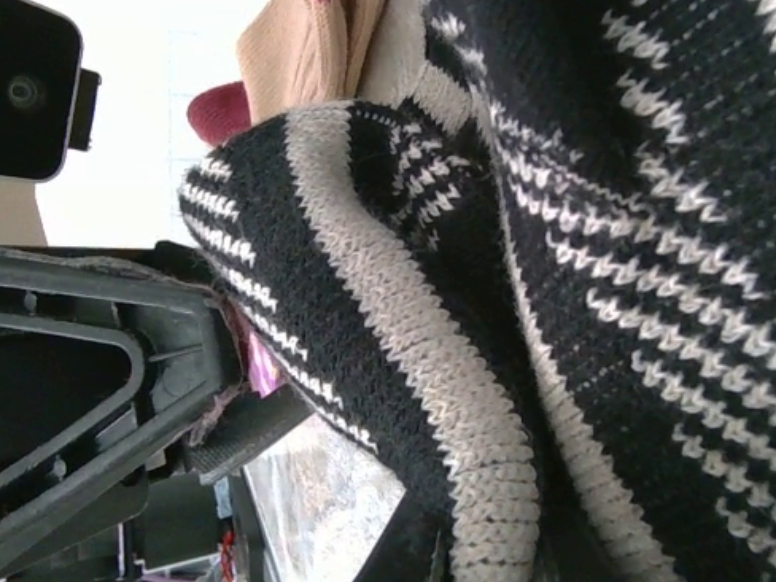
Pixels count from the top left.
### sideways and vertical correction to aim the gripper at the point near column 325, row 19? Give it in centimetres. Number only. Count right and down as positive.
-3.6, -6.0

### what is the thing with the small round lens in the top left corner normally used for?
taking photos or video

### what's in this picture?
a close-up, tilted view of knitted fabric with dark and off-white stripes, with black plastic parts on the left and some tan and dark red fabric near the top.

### Break down the path from the hand to the lens near column 675, row 274 into its three gripper-frame parts. Give it in centimetres. Number only. Use signs: + is right and down and forward.
1.8, -4.5, -1.6

### depth of the point near column 325, row 19
Give it in centimetres. Number only.
13.9

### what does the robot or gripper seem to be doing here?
it seems to be handling some knitted fabric items.

